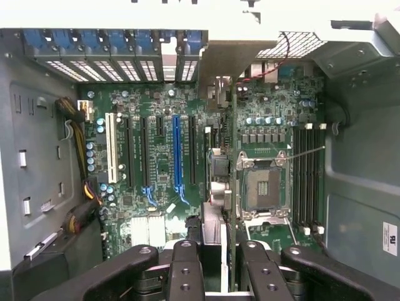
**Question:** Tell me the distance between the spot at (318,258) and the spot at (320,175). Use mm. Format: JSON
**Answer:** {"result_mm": 282}

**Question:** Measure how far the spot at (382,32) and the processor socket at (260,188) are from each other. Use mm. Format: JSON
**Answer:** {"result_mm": 214}

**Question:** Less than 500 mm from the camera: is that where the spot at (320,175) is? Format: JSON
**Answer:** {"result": true}

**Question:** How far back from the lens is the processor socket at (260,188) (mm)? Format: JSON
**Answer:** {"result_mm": 339}

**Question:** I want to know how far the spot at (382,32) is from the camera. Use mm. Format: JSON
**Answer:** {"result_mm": 197}

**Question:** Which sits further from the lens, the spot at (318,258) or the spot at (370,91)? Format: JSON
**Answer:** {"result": "spot at (370,91)"}

